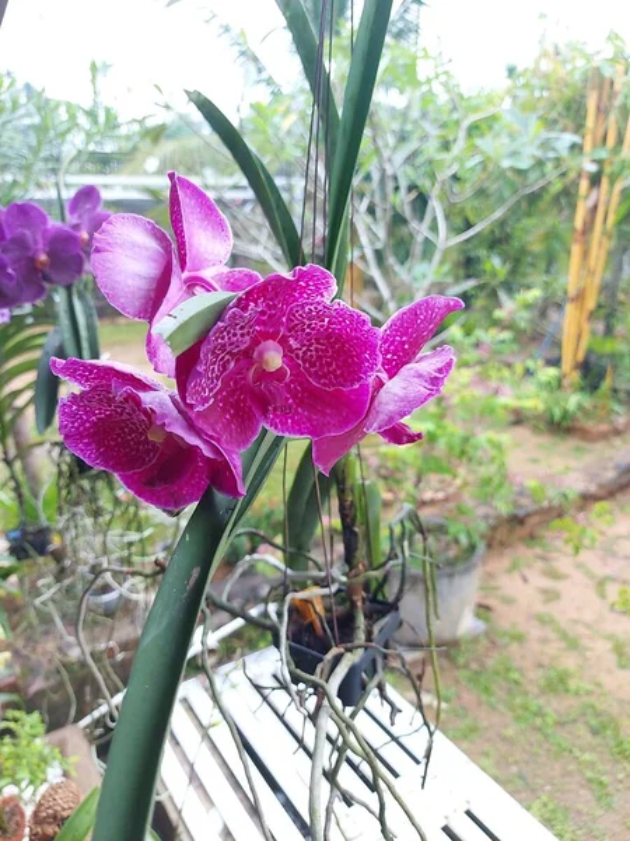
Question: Not the length, the width: how wide is the gray plastic pot @ x=447, y=600?
A) 9.5 inches B) 20.1 inches
Answer: A)

Question: distance from the gray plastic pot @ x=447, y=600 to the black plastic pot @ x=359, y=667?
A) 3.8 inches B) 7.7 inches C) 32.2 inches D) 15.8 inches
Answer: C)

Question: Give the depth of the gray plastic pot @ x=447, y=600 relative to the camera.
A) 41.5 inches B) 65.3 inches C) 162.0 inches D) 102.9 inches
Answer: B)

